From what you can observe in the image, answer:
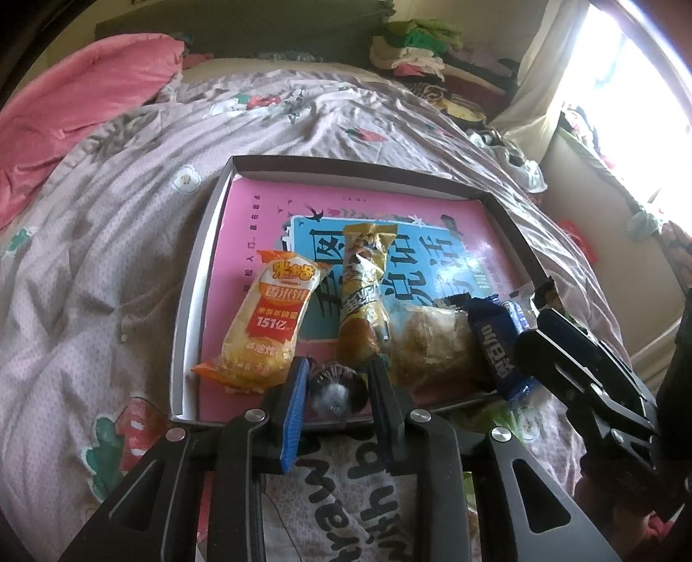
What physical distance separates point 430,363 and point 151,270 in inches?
7.44

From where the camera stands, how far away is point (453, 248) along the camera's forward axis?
241 mm

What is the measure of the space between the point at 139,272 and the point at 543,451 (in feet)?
1.121

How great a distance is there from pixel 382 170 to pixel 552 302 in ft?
0.693

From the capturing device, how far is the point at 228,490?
47 mm

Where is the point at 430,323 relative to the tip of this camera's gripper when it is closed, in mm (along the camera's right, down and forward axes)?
(49, -20, 8)

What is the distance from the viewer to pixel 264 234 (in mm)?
200

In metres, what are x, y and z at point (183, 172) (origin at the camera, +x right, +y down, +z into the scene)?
(-0.149, -0.117, 0.202)

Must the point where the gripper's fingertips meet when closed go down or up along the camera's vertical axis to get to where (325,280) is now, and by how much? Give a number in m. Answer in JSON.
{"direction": "up", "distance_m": 0.046}

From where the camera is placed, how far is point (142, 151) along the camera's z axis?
22.9 cm

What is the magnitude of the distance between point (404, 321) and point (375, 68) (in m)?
1.834

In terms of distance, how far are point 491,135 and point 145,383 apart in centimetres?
172.6

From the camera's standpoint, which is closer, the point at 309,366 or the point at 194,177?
the point at 309,366

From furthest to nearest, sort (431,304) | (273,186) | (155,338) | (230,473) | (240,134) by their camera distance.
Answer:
(240,134), (273,186), (431,304), (155,338), (230,473)

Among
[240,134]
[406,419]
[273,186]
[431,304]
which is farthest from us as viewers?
[240,134]

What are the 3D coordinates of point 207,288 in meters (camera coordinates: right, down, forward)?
(-0.088, -0.005, 0.162)

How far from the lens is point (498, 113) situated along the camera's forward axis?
118.2 centimetres

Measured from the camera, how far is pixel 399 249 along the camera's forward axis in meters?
0.221

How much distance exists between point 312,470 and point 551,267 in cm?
34.5

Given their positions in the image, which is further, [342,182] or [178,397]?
[342,182]

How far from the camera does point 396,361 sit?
13.6cm

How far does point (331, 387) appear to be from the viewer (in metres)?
0.114

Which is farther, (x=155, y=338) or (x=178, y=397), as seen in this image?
(x=155, y=338)

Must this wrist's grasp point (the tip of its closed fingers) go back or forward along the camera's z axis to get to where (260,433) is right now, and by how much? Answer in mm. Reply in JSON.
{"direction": "back", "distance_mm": 58}

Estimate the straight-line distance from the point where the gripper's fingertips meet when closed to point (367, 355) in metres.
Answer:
0.015

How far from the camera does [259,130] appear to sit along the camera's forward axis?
12.30 inches

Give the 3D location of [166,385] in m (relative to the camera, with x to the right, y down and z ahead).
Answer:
(-0.096, 0.049, 0.118)
